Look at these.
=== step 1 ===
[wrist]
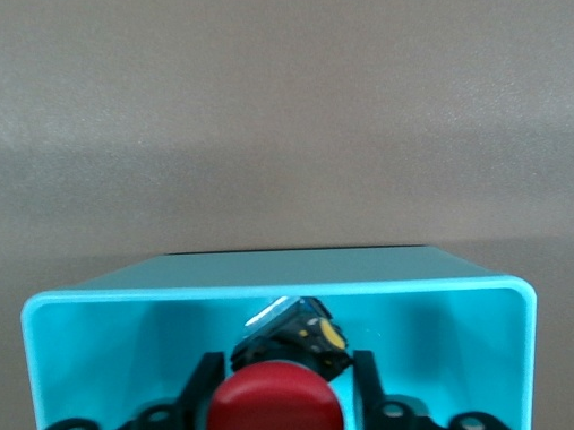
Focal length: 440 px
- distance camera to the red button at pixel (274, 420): 12.7 cm
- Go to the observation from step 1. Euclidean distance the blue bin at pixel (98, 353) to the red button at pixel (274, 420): 7.5 cm
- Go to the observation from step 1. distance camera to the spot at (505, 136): 18.2 cm
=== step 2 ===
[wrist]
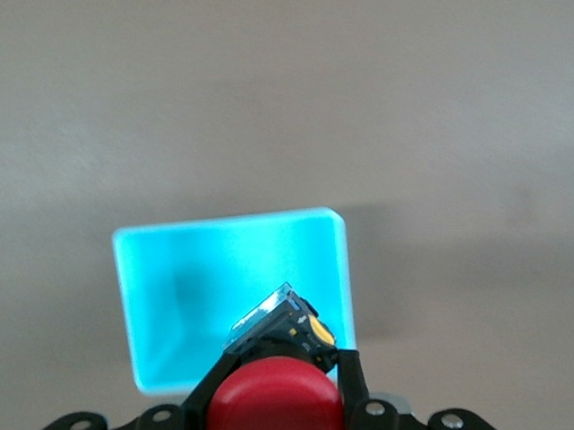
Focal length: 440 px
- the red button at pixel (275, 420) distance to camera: 12.6 cm
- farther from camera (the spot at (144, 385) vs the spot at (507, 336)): the spot at (507, 336)
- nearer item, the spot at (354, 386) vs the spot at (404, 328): the spot at (354, 386)
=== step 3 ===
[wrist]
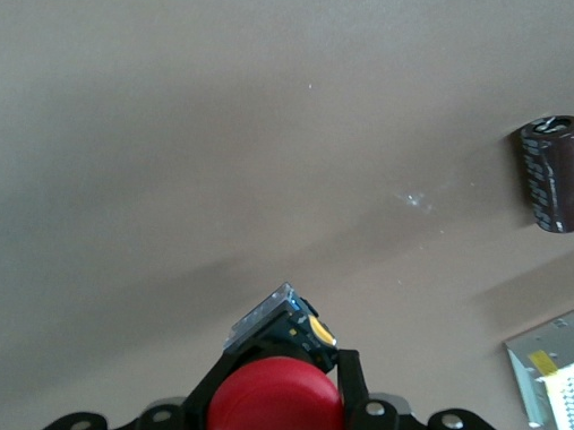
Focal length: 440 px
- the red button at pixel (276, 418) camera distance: 12.5 cm
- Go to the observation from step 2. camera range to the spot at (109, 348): 37.7 cm
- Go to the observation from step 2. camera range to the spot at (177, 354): 34.2 cm
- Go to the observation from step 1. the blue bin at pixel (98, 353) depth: 16.4 cm
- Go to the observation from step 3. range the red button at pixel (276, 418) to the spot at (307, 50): 16.7 cm
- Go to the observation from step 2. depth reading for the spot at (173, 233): 35.9 cm
